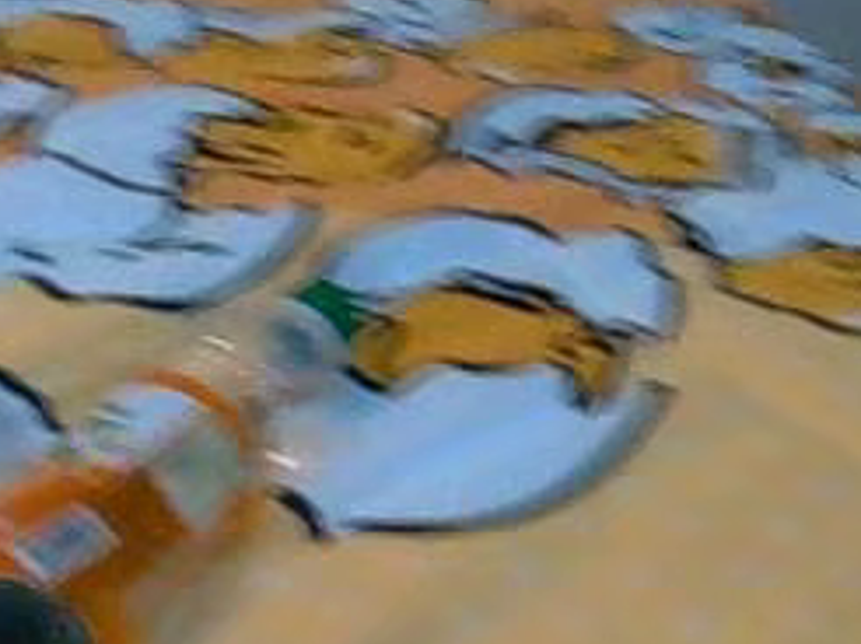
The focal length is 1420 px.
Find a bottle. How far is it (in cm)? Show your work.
Pixel: (148, 498)
Edge pixels: (85, 423), (209, 596)
Apparent size = √((209 - 85)² + (596 - 423)²) = 213 px
Real size ≈ 5.6 cm
Depth = focal length × real size / apparent size = 1420 × 5.6 / 213 = 37.3 cm
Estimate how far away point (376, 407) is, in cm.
46.1
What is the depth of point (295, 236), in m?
0.559
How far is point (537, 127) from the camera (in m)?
0.749
